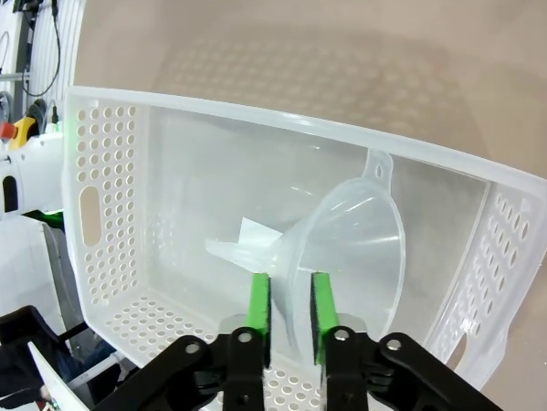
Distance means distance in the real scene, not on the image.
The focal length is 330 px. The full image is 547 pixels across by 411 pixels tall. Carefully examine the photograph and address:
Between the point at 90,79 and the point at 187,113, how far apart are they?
151 mm

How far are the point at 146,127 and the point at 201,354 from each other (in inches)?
8.91

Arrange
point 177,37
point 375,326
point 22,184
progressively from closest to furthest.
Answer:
point 375,326, point 177,37, point 22,184

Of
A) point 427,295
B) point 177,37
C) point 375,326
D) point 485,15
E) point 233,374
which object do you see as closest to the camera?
point 233,374

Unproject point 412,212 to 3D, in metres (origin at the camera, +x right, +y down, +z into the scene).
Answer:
(0.083, 0.004, 0.187)

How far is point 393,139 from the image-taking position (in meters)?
0.114

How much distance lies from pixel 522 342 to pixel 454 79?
0.583ft

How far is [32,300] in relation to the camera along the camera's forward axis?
213.1 centimetres

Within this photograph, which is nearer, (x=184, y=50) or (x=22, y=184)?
(x=184, y=50)

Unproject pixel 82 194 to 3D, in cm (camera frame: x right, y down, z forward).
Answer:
(-15.9, -1.0, 24.3)

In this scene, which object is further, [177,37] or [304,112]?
[177,37]

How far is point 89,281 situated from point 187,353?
21.4 cm

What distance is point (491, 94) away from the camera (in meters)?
0.148

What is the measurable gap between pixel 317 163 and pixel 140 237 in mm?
190

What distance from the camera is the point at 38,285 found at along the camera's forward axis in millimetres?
2180

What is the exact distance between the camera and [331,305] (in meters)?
0.117

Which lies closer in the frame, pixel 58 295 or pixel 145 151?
pixel 145 151

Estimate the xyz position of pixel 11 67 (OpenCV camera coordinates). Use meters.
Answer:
(-0.685, -0.365, 0.610)

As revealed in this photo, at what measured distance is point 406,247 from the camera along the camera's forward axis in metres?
0.193

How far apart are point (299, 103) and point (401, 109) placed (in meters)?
0.064

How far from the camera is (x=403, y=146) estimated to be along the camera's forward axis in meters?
0.114

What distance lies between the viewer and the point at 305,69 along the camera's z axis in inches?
7.73

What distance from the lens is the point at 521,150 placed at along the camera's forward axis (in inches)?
5.76
